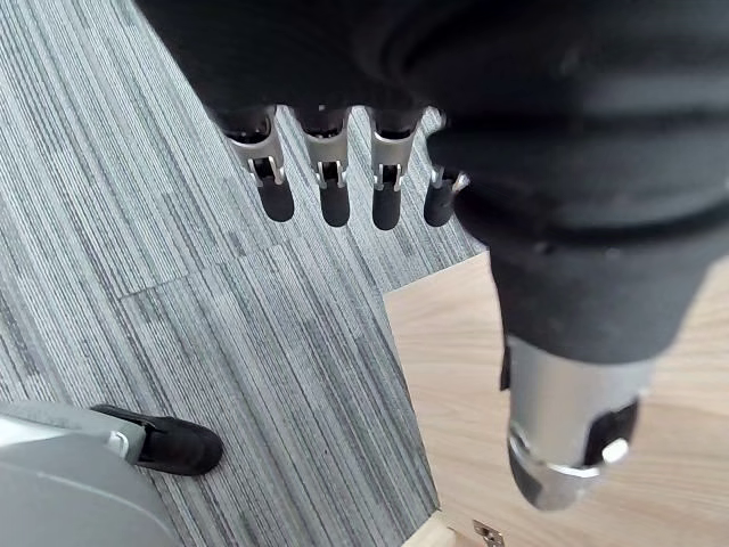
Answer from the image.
(1) What's the range from the camera to the spot at pixel (393, 424)?
Solution: 65.6 centimetres.
(2) Work out whether the spot at pixel (521, 172) or the spot at pixel (18, 267) is the more distant one.
Solution: The spot at pixel (18, 267).
(3) Depth comparison between the spot at pixel (406, 221) and the spot at pixel (165, 225): which is farther?
Solution: The spot at pixel (406, 221).
(4) Where along the depth axis is the spot at pixel (506, 489), counting from the camera?
Solution: 46.4 centimetres.
(5) Depth to the spot at pixel (78, 222), please.
Solution: 50.3 centimetres.
(6) What's the straight distance from the spot at pixel (78, 222) over to the spot at pixel (506, 489)?
Solution: 71.2 centimetres.
